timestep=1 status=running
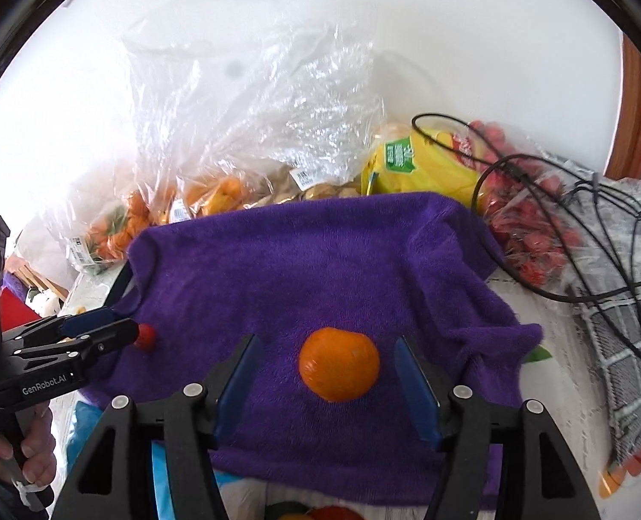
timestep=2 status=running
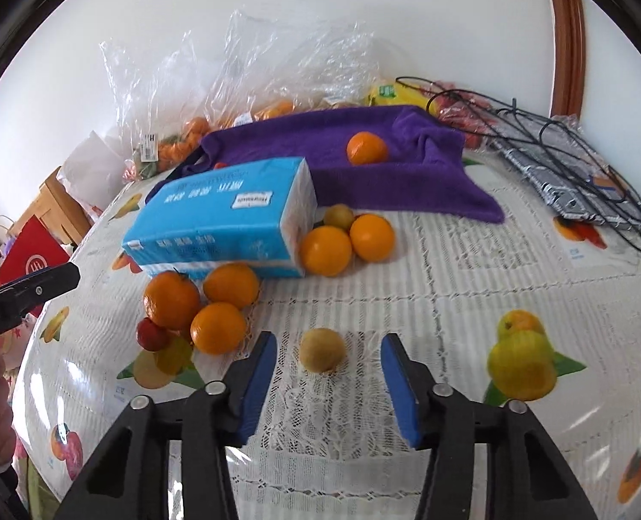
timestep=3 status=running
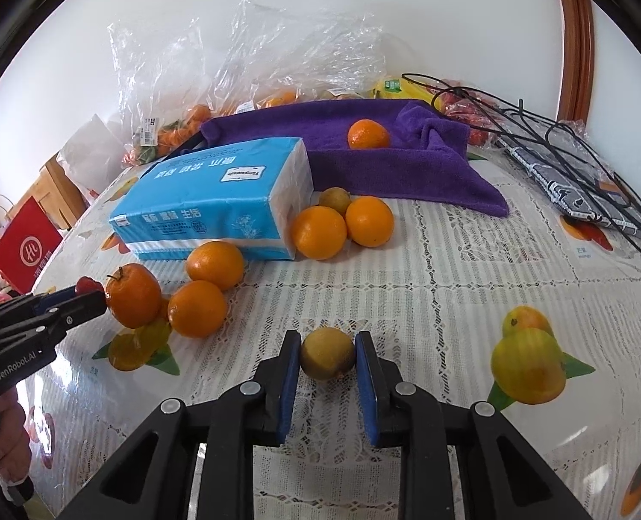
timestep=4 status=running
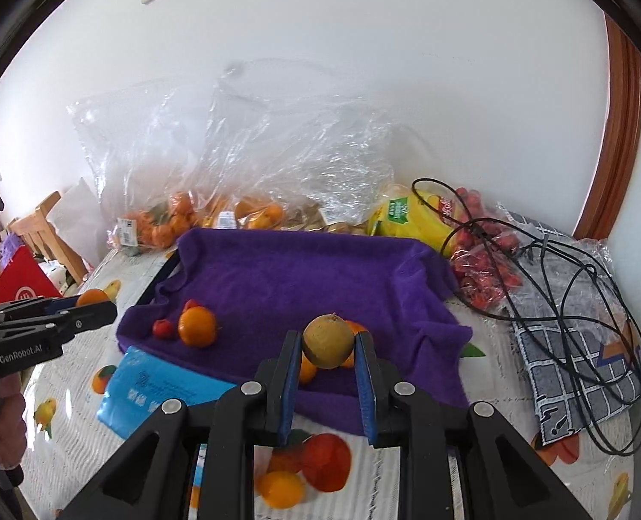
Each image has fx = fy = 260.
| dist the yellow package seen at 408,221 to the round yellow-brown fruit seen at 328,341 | 10 inches |
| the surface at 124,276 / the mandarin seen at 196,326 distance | 10 inches |
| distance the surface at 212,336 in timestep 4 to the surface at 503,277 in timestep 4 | 13 inches |
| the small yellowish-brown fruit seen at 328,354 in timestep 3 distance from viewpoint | 4 inches |
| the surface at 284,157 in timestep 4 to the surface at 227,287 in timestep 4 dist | 7 inches |
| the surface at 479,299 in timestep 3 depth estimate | 5 inches |
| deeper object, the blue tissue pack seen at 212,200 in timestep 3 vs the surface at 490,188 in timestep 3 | The surface at 490,188 in timestep 3 |
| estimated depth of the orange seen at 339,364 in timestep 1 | 5 inches |
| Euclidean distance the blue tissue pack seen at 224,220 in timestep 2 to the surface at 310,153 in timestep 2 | 8 inches |
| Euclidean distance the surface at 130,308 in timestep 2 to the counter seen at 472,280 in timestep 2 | 12 inches |
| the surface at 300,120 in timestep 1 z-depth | 9 inches |
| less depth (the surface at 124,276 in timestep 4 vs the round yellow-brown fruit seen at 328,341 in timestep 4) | The round yellow-brown fruit seen at 328,341 in timestep 4 |
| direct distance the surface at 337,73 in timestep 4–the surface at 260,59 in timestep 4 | 5 inches |
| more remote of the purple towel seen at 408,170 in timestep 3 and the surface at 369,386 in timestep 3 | The purple towel seen at 408,170 in timestep 3 |
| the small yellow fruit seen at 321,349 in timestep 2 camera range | 5 inches |
